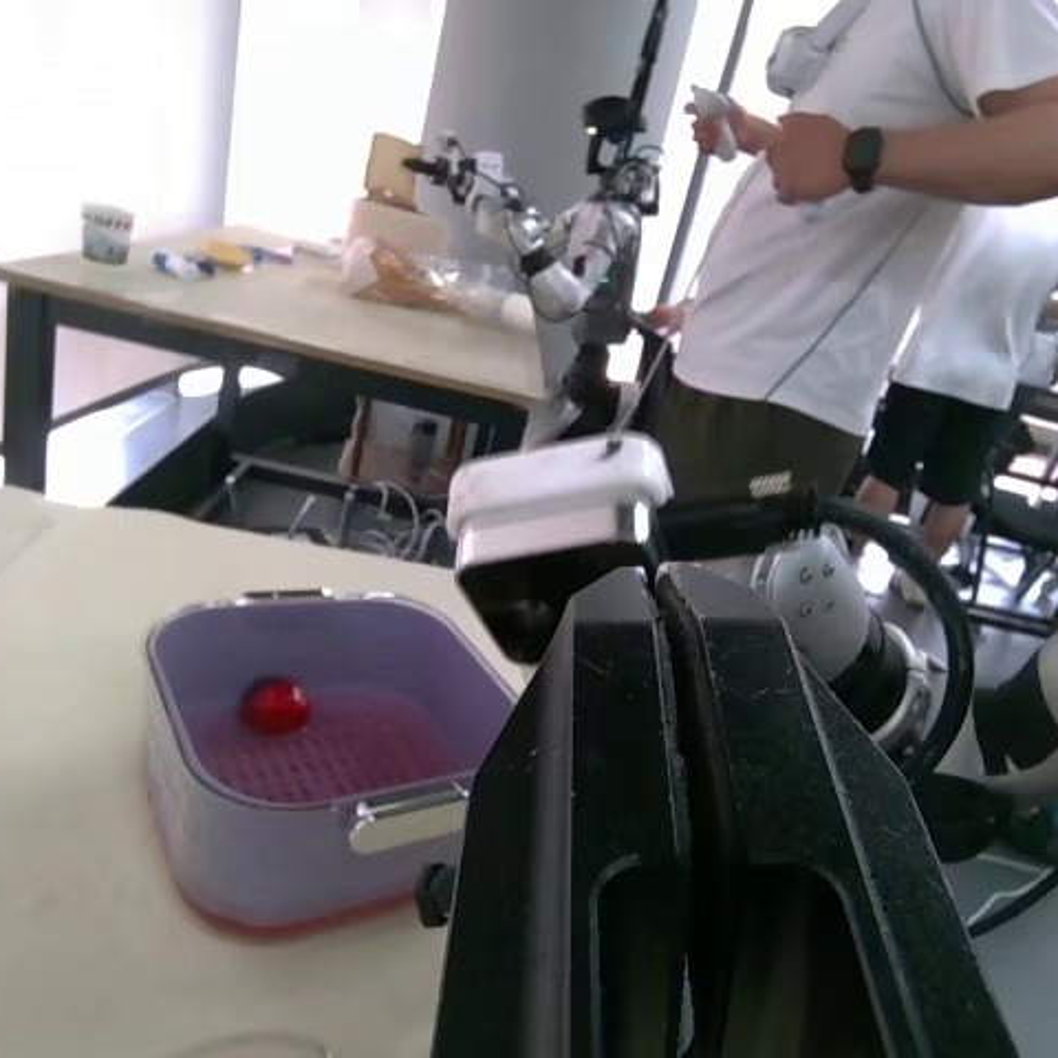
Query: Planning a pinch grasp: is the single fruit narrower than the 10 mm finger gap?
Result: Nope
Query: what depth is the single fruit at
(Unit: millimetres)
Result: About 411 mm
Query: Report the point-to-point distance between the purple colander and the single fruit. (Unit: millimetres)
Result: About 46 mm
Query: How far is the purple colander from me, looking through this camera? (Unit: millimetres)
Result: About 415 mm
